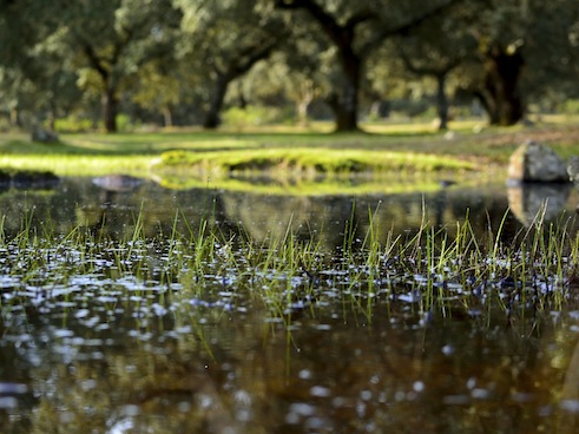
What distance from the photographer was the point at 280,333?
18.7 ft

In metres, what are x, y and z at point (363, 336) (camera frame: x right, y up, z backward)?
(0.49, -0.79, -5.68)

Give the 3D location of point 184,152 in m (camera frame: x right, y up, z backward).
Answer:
(-3.25, 1.99, -26.35)

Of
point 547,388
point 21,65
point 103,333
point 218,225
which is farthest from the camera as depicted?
point 21,65

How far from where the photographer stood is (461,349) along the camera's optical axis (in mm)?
5400

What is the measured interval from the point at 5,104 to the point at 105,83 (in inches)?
379

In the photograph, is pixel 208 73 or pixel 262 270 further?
pixel 208 73

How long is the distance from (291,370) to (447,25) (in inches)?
1831

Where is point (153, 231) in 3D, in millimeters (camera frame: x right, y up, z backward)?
(-1691, -183, -10637)

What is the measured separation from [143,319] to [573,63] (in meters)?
55.2

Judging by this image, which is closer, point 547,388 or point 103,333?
point 547,388

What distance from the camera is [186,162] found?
2579 cm

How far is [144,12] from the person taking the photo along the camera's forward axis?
49325mm

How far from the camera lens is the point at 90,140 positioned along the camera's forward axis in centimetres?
4276

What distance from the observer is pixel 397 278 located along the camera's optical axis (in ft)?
25.6

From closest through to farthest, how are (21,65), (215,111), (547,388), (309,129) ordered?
(547,388), (21,65), (215,111), (309,129)

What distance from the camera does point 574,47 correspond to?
54.2 m

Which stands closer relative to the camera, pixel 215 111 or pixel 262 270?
pixel 262 270

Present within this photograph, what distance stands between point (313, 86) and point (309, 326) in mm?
68850

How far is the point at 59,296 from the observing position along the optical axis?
6671mm

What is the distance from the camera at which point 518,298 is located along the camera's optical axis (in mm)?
7115

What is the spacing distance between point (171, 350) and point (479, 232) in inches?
262

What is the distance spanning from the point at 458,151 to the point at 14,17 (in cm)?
2268
